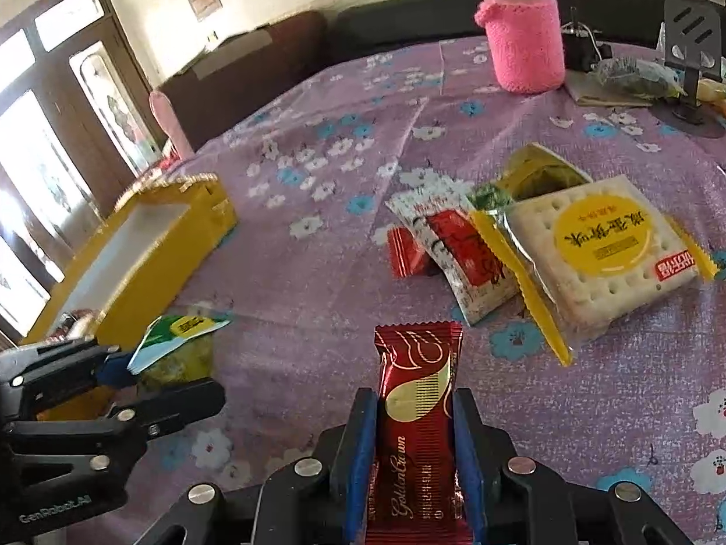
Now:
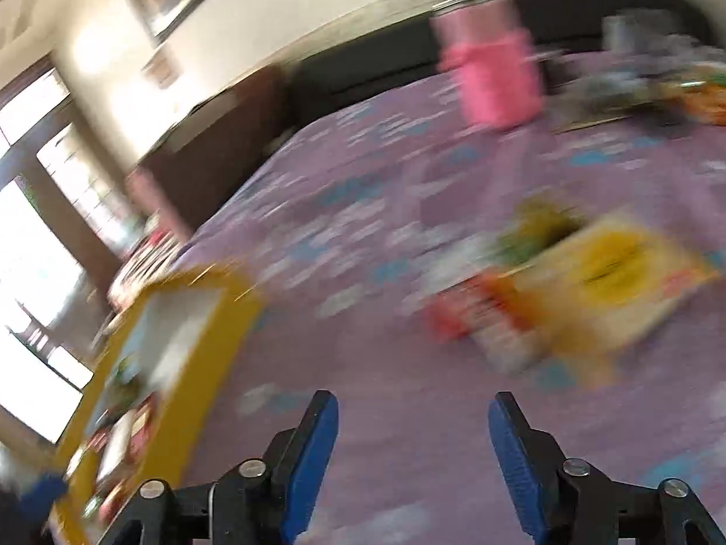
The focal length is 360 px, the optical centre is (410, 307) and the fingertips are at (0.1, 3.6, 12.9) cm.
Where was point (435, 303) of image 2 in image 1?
[401, 238]
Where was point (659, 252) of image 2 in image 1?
[659, 232]
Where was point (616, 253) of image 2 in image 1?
[609, 221]
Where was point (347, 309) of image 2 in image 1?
[312, 234]
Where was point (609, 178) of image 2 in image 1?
[621, 154]
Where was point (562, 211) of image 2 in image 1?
[556, 167]
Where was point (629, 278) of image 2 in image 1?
[619, 250]
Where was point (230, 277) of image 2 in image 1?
[203, 192]
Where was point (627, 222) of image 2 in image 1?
[628, 194]
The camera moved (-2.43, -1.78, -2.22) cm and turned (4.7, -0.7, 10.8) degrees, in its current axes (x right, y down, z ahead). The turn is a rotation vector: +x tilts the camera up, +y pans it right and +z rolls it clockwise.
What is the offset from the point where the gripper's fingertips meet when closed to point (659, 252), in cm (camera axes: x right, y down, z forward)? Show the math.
Match in image 1: (659, 232)
Lens distortion: too large to triangulate
Depth ~ 16.2 cm
Right of the camera ~ 13.7 cm
Down from the camera ~ -3.0 cm
Offset = (right, down, depth) - fingertips = (13.7, -3.0, 16.2) - (0.1, 3.6, 12.9) = (13.6, -6.6, 3.3) cm
Is that point where the fingertips would close? no
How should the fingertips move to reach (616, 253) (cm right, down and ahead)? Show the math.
Match in image 1: (609, 221)
Lens distortion: too large to triangulate
Depth ~ 16.6 cm
Right of the camera ~ 10.9 cm
Down from the camera ~ -2.8 cm
Offset = (right, down, depth) - fingertips = (10.9, -2.8, 16.6) - (0.1, 3.6, 12.9) = (10.8, -6.4, 3.7) cm
Is that point where the fingertips would close? no
